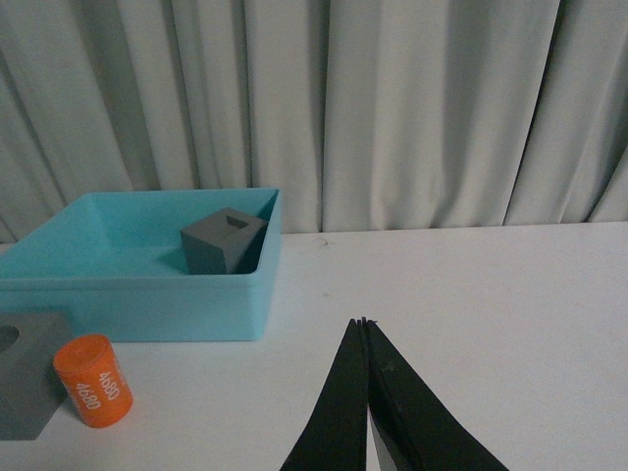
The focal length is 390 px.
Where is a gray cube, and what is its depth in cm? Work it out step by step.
Position in the image: (31, 338)
Edge pixels: (36, 313), (36, 438)
Size in pixels = 438 - 313 = 125 px
Physical size: about 12.1 cm
Depth = focal length * physical size / size in pixels = 390 * 12.1 / 125 = 37.8 cm
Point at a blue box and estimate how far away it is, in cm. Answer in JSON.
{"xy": [103, 264], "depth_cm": 63.1}
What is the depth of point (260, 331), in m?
0.47
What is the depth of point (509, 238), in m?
0.67
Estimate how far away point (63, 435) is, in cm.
37.2
